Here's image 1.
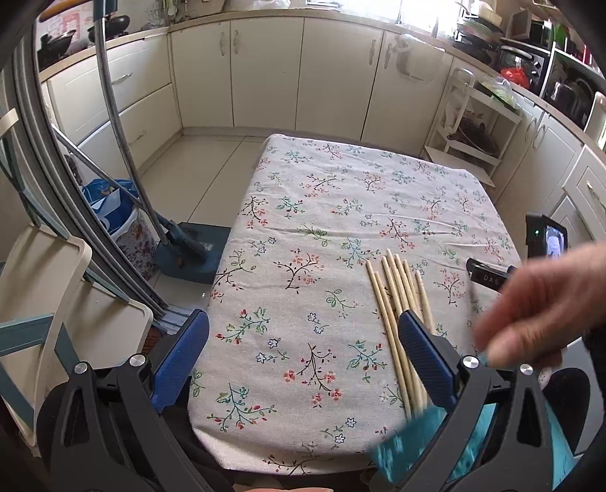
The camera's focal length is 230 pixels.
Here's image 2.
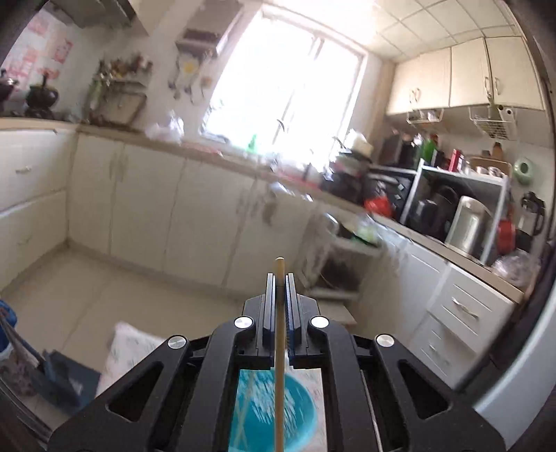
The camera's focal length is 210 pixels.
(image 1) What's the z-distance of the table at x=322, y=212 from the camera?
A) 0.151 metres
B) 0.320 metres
B
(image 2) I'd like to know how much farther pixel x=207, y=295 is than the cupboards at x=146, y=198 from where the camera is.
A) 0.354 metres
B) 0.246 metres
B
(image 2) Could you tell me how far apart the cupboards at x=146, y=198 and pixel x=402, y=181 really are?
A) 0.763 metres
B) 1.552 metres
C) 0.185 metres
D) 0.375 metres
B
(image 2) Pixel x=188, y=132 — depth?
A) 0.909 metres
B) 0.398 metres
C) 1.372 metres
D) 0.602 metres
C
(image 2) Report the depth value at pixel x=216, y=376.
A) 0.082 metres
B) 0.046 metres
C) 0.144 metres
B
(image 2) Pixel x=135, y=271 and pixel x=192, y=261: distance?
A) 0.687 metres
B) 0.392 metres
B
